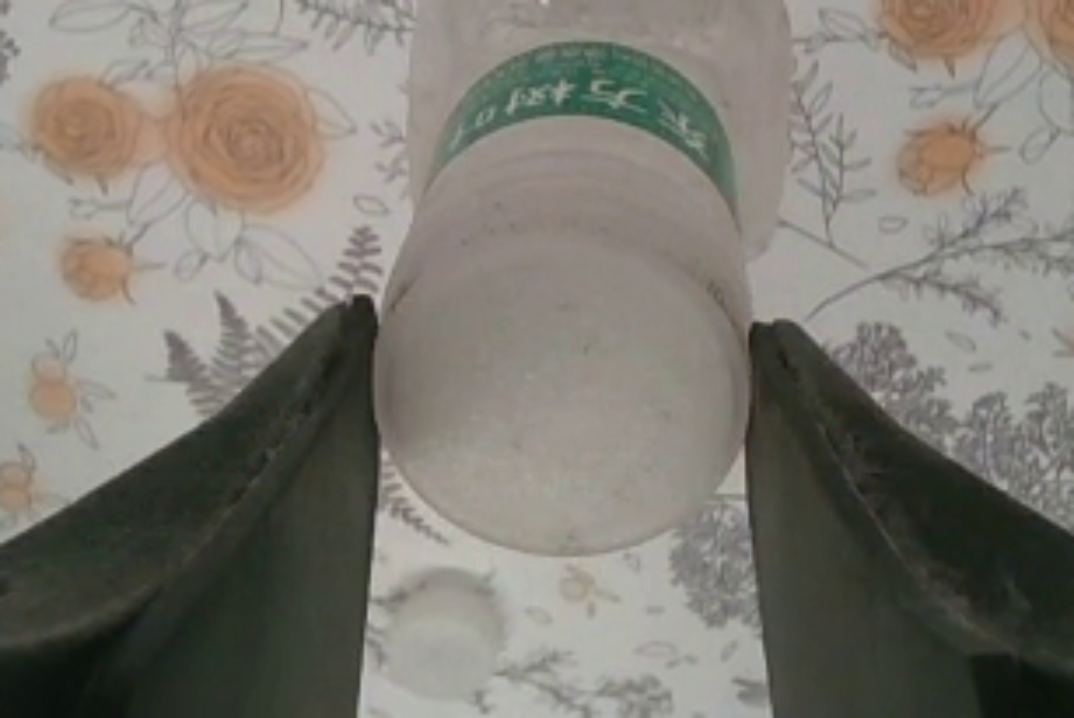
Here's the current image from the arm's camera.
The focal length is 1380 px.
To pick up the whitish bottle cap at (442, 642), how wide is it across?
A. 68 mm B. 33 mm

B. 33 mm

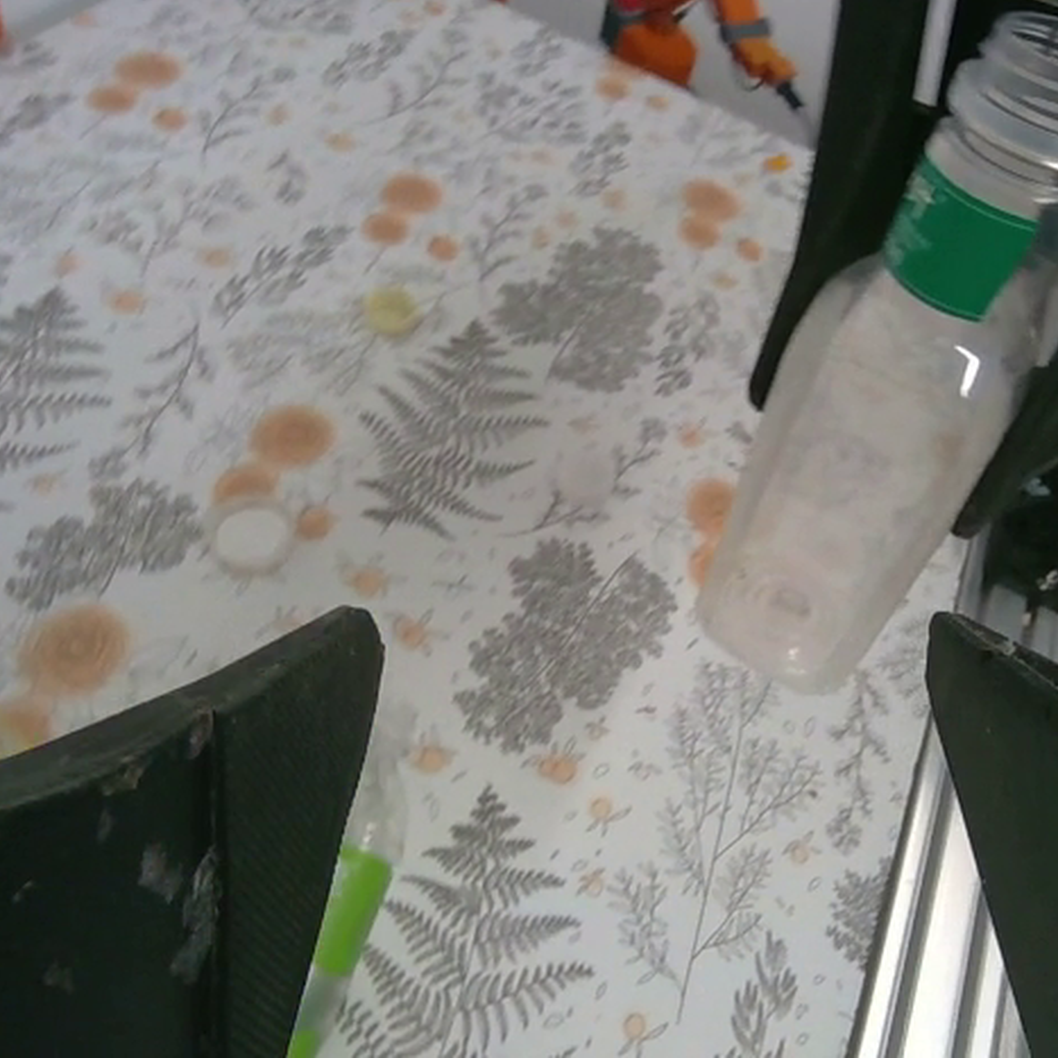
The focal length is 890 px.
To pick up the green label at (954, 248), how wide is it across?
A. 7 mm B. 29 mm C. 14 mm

B. 29 mm

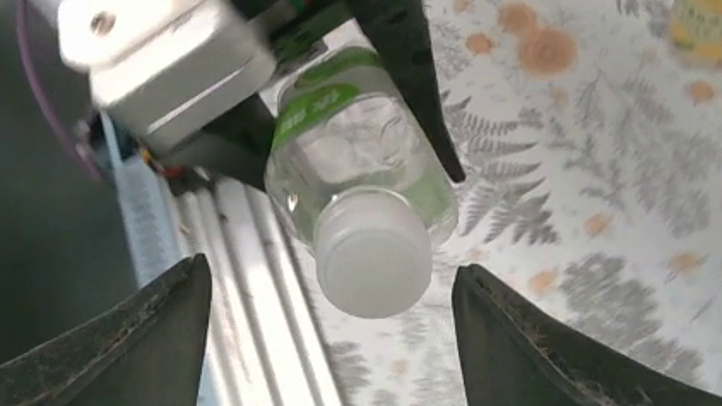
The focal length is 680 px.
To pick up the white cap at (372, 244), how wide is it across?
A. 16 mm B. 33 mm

B. 33 mm

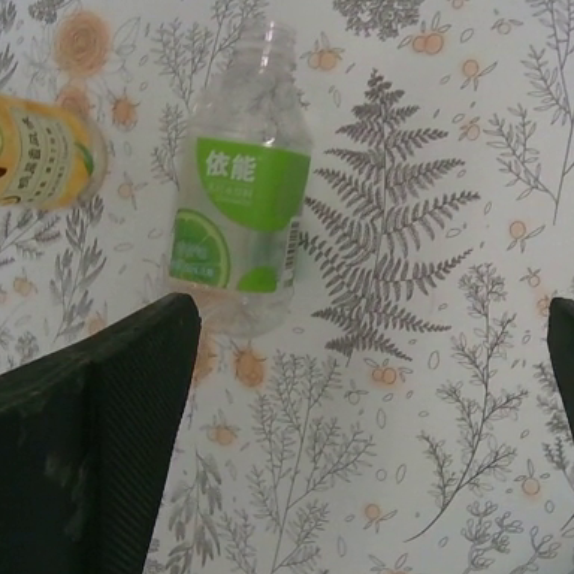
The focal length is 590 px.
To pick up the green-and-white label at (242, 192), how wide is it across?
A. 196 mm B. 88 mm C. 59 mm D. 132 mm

C. 59 mm

